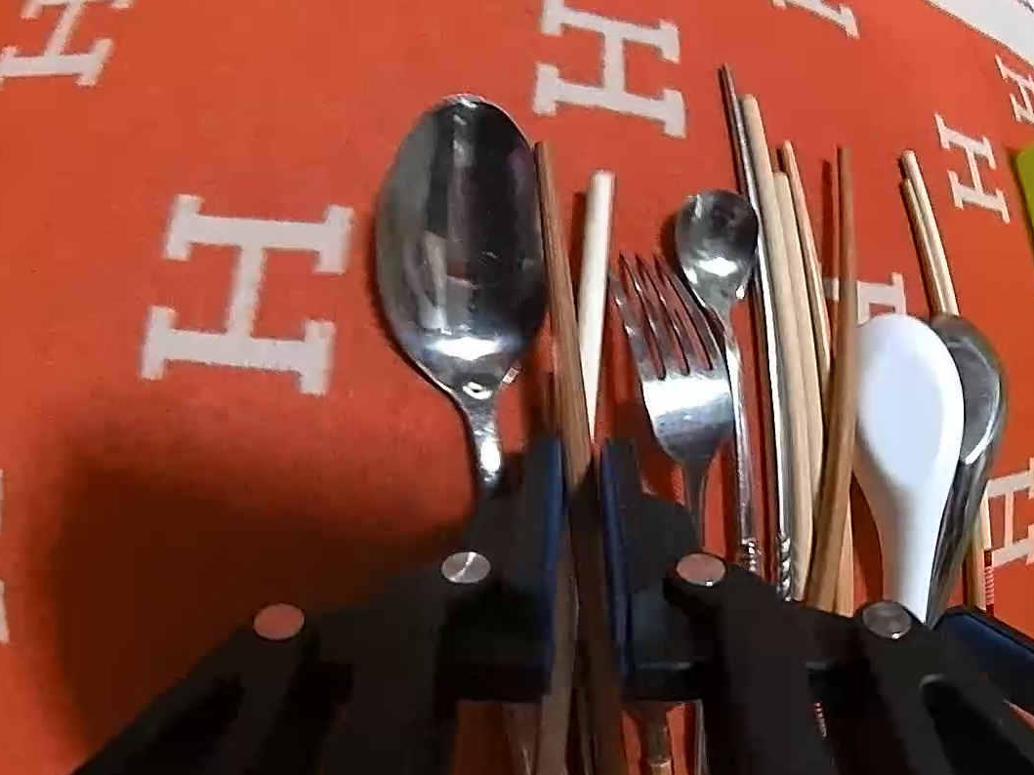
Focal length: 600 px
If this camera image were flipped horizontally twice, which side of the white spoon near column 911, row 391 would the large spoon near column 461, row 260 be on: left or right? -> left
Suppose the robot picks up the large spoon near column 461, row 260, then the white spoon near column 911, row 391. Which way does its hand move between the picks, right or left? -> right
